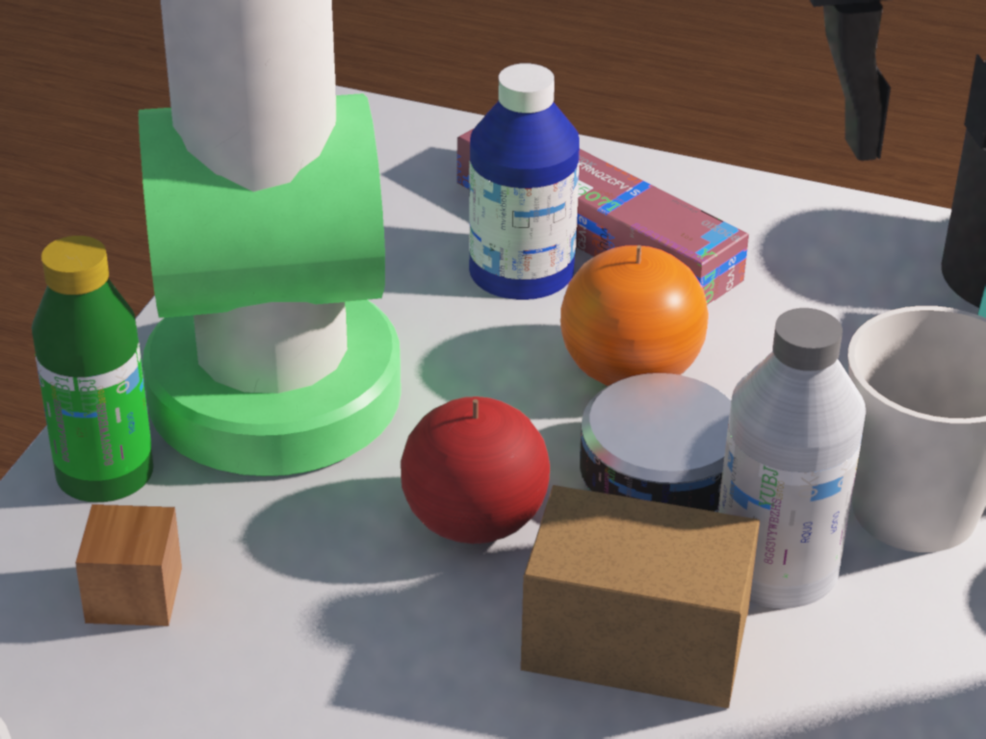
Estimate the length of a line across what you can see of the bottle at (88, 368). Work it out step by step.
True size ~ 4.9 cm
Edges: (39, 376), (141, 361)
Size in pixels = sqrt((141 - 39)**2 + (376 - 361)**2) = 103 px
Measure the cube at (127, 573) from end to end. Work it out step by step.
True size ~ 5.6 cm
Edges: (126, 623), (130, 505)
Size in pixels = sqrt((130 - 126)**2 + (623 - 505)**2) = 118 px
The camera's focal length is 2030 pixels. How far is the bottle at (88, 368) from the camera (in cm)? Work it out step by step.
Distance = focal length * true size / size in pixels = 2030 * 4.9 / 103 = 96.6 cm
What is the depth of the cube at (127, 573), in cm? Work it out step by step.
Distance = focal length * true size / size in pixels = 2030 * 5.6 / 118 = 96.3 cm
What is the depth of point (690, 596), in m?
0.892
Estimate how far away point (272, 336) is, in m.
1.018
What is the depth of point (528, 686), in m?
0.932
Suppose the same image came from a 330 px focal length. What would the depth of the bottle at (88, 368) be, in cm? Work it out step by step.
Distance = focal length * true size / size in pixels = 330 * 4.9 / 103 = 15.7 cm
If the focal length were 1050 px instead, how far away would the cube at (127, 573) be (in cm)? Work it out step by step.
Distance = focal length * true size / size in pixels = 1050 * 5.6 / 118 = 49.8 cm
